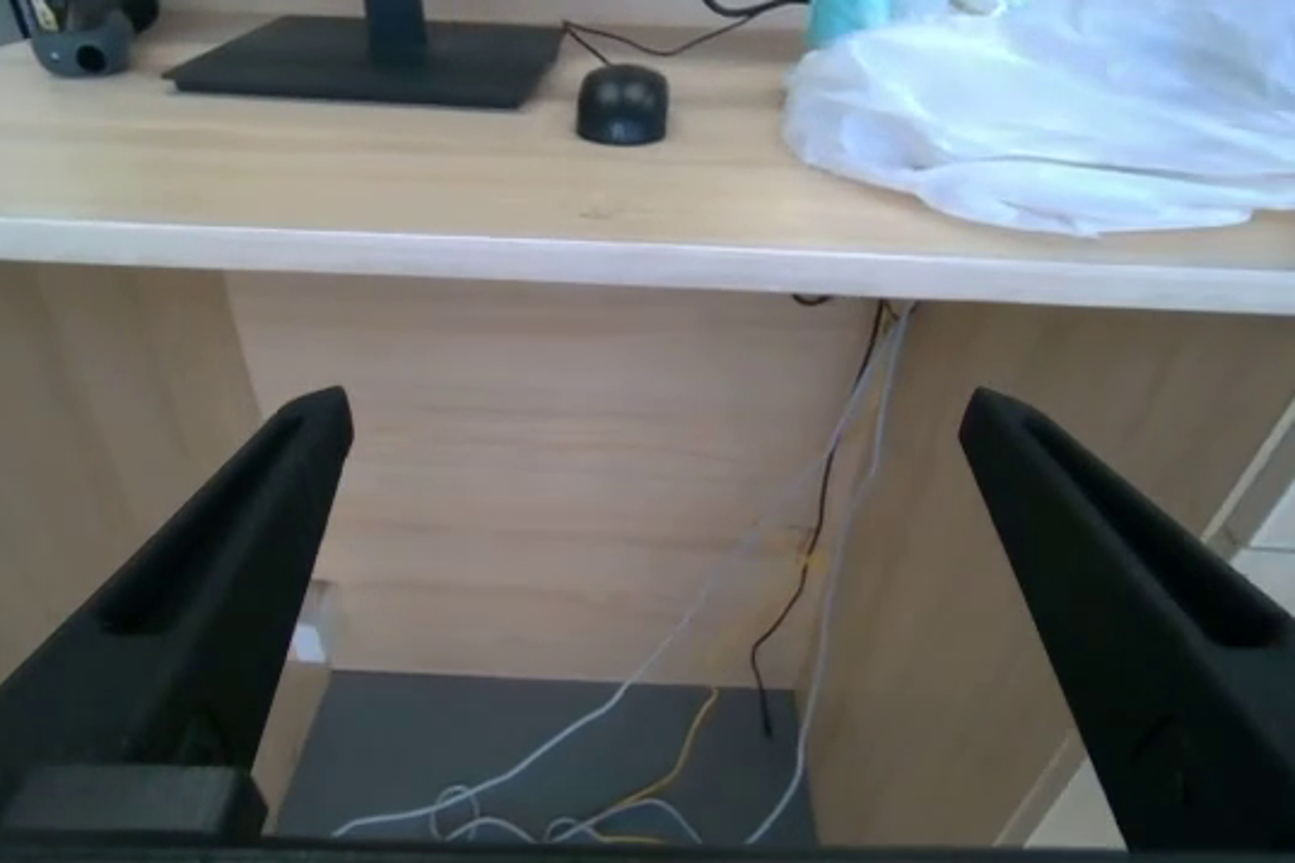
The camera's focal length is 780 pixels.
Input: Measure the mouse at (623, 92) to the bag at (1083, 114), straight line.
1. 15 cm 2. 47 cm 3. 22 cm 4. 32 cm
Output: 3.
